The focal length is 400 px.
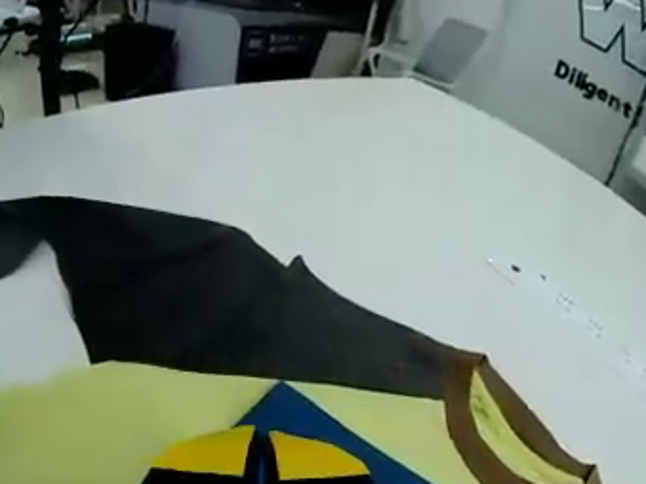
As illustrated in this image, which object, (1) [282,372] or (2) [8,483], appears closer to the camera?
(2) [8,483]

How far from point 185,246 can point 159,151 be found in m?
0.16

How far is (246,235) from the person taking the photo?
0.28 meters

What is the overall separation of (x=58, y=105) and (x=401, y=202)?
0.62m

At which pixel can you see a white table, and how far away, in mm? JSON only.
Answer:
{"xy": [376, 180], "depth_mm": 422}

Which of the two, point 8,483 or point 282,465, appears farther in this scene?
point 8,483

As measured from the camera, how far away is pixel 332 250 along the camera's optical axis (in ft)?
1.00

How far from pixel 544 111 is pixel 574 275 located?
2.22 meters

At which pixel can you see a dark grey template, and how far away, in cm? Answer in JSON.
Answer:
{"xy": [166, 294], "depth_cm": 22.2}

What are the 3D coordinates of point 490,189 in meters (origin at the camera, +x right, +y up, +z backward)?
(0.219, 0.067, -0.489)

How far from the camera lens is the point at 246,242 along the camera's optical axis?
27.7 centimetres

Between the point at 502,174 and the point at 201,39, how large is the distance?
1.96 m

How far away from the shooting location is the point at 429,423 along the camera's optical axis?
0.648 ft

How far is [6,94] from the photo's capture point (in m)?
2.31

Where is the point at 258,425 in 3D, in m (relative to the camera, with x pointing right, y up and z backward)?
(-0.027, -0.086, -0.172)

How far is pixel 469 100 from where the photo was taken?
241.8cm

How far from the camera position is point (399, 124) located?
1.956 ft

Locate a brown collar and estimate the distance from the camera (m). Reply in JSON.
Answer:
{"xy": [528, 460], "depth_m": 0.185}

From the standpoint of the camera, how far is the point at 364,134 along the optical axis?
0.52 m

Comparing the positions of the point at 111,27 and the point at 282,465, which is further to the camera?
the point at 111,27
